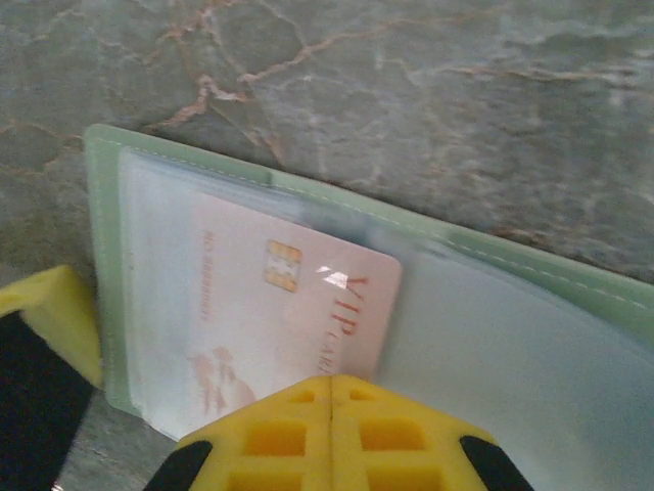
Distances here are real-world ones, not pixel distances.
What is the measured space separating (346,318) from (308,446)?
38mm

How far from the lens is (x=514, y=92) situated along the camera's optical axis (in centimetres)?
7.2

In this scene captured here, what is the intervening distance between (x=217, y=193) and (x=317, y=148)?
0.100ft

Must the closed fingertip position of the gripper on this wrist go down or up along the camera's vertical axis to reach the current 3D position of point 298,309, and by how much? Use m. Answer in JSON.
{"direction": "up", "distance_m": 0.018}

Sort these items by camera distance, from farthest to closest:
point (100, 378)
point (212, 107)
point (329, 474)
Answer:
point (100, 378)
point (212, 107)
point (329, 474)

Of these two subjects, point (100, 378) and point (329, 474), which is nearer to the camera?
point (329, 474)

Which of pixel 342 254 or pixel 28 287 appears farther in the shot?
pixel 28 287

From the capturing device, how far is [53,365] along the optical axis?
112mm

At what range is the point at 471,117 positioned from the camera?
3.00 inches

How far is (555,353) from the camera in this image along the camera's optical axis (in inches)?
3.14

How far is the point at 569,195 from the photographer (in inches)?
2.87

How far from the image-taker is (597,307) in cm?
7.6

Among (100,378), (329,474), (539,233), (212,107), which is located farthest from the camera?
(100,378)

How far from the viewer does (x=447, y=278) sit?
0.09 m

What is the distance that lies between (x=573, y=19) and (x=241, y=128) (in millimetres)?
71

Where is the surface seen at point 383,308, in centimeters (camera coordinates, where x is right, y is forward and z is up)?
(1.2, 9.3, -1.5)

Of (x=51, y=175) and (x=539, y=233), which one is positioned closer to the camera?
(x=539, y=233)

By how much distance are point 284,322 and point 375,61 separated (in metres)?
0.07

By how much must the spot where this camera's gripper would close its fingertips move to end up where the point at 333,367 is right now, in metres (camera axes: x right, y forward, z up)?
(0.000, 0.010, 0.003)

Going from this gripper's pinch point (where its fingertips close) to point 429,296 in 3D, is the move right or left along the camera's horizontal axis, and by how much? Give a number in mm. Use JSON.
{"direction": "right", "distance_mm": 21}

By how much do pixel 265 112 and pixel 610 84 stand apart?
69 mm

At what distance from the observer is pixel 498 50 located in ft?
0.23

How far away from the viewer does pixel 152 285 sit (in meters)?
0.12

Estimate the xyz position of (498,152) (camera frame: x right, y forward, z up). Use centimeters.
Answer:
(3.2, 7.6, 1.7)

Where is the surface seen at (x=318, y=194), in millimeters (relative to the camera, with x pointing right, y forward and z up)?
(-3, 95, 11)

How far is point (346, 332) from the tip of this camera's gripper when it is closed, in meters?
0.01

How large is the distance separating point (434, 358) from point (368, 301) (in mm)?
20
